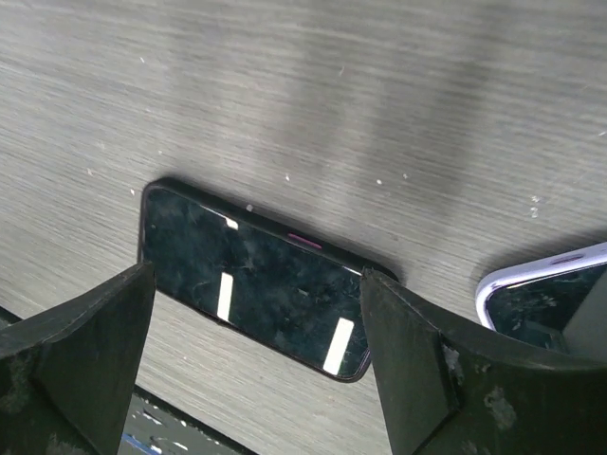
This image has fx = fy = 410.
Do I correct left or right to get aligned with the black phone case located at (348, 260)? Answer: Right
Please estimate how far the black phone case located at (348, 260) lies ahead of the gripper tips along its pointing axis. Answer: 3 cm
